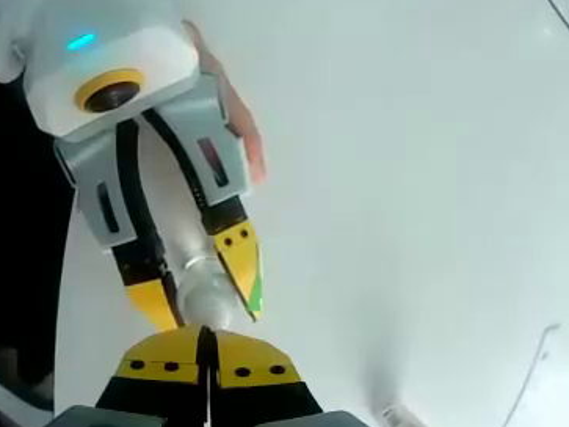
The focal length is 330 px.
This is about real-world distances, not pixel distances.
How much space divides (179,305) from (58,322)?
0.415 feet

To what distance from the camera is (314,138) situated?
24.4 cm

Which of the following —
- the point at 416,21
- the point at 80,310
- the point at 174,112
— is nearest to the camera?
the point at 174,112

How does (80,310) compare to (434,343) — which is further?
(434,343)

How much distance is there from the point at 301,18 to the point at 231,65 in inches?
2.97

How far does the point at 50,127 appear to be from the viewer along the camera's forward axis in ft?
0.34

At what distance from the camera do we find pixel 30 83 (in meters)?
0.08

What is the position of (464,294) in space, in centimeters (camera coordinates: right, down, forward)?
(18.1, 8.3, 29.0)

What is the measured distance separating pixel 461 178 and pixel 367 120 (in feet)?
0.37

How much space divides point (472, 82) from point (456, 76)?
2.4 cm

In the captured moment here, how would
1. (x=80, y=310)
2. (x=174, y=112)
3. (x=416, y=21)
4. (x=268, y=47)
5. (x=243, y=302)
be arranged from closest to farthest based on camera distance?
(x=174, y=112), (x=243, y=302), (x=80, y=310), (x=268, y=47), (x=416, y=21)

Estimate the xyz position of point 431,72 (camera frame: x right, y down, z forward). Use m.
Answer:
(0.144, -0.124, 0.272)

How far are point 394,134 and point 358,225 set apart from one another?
81 mm

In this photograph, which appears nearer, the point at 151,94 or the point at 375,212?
the point at 151,94

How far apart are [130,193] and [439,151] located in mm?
253

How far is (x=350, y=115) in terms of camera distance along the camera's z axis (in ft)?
0.82

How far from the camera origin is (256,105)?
232 mm

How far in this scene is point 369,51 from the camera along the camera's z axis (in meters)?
0.26

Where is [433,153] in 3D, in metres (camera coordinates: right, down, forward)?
(0.134, -0.049, 0.273)

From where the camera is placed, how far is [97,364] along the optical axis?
21.0 centimetres

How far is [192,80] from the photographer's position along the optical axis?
0.468ft

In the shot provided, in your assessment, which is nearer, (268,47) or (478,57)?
(268,47)

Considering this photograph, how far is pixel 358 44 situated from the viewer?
0.827 feet
